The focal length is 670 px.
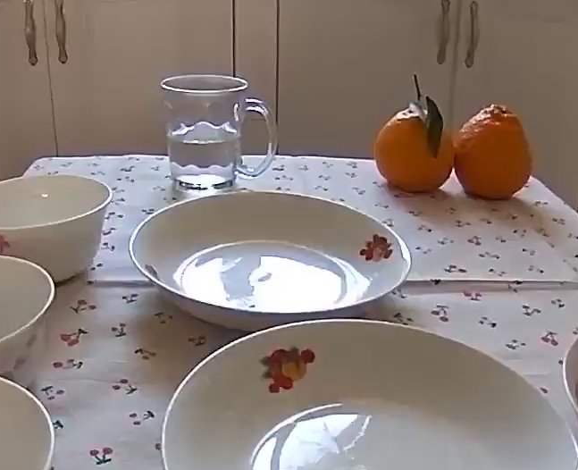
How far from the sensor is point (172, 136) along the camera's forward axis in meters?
0.59

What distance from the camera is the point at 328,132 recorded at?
4.594 ft

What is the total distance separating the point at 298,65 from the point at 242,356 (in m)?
1.09

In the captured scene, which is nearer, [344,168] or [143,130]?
[344,168]

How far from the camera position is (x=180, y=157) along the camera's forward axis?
0.60m

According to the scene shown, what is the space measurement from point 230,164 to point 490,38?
0.96 metres

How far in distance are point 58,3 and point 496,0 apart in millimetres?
892

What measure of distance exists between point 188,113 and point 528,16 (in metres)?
1.05

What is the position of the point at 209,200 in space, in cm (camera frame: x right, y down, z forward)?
(-5.9, -2.6, 49.6)

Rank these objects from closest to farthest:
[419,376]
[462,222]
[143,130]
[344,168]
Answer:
1. [419,376]
2. [462,222]
3. [344,168]
4. [143,130]

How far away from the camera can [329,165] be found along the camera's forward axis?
705mm

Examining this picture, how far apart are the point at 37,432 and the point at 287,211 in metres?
0.31

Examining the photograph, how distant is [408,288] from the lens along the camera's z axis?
46.2 cm

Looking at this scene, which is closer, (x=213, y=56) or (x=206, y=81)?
(x=206, y=81)

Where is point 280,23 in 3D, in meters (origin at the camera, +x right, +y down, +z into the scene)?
(-0.008, -0.426, 1.295)

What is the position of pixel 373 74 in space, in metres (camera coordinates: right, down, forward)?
(0.182, -0.337, 1.362)

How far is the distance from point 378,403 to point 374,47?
3.688 ft

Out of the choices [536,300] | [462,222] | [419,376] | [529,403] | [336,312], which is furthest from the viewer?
[462,222]

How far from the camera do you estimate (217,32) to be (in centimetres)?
128.6

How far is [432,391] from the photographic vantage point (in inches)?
12.87

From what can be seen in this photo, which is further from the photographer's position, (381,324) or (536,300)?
(536,300)

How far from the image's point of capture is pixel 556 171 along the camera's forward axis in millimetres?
1501

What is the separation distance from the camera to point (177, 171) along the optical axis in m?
0.61
